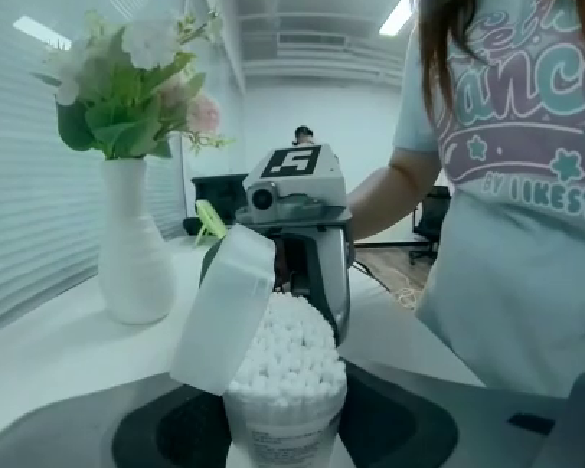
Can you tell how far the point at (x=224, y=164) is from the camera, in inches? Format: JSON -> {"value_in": 70.2}
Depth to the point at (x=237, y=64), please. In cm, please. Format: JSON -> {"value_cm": 227.7}
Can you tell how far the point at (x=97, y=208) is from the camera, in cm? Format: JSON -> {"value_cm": 42.5}
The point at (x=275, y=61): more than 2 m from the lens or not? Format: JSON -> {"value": true}
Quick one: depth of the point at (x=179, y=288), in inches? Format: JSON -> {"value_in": 13.1}
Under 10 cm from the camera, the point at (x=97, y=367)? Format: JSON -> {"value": false}
